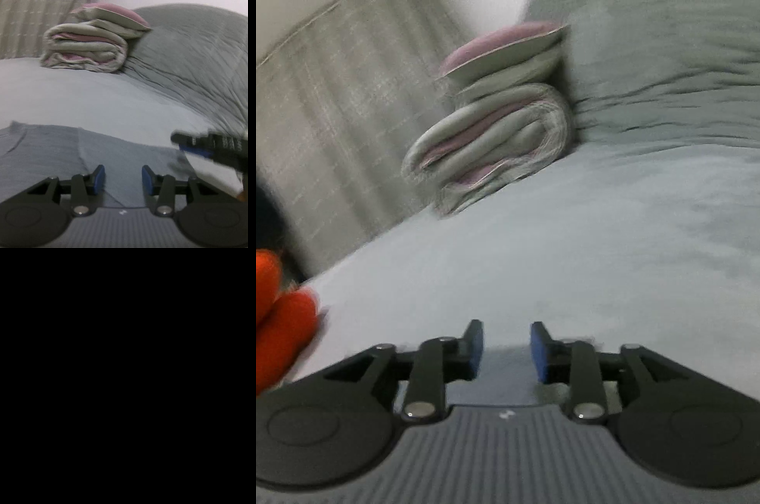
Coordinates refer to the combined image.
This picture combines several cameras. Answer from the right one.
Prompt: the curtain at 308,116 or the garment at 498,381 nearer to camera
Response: garment

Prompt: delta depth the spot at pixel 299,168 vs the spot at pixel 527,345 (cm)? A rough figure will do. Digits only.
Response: 162

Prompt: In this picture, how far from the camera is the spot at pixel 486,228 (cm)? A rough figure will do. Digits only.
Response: 51

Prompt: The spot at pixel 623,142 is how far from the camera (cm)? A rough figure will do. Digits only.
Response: 53

